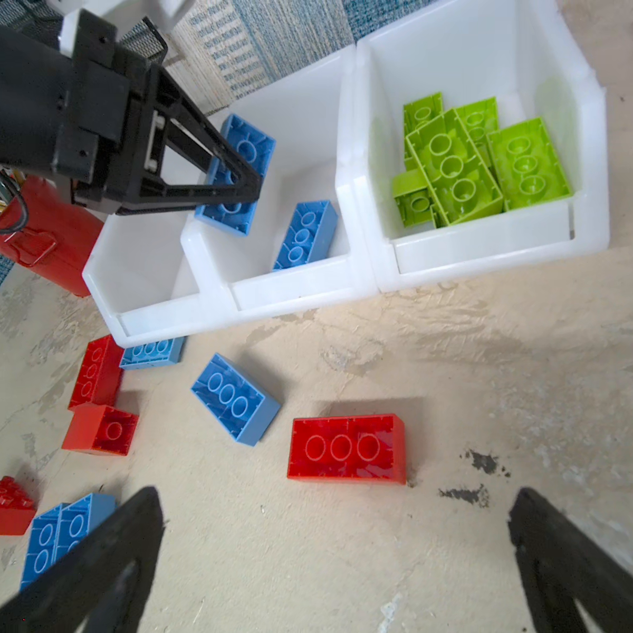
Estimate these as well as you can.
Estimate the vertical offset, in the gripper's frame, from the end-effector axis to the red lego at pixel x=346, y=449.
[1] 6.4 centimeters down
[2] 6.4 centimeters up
1
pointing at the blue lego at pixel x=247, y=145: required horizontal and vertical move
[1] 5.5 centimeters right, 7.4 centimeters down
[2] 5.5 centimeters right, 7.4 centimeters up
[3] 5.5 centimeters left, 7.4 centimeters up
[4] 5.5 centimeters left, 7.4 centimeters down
3
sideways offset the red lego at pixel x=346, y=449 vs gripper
0.7 centimeters right
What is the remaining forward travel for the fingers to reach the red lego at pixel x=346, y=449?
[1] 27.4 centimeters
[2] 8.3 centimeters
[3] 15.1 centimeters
2
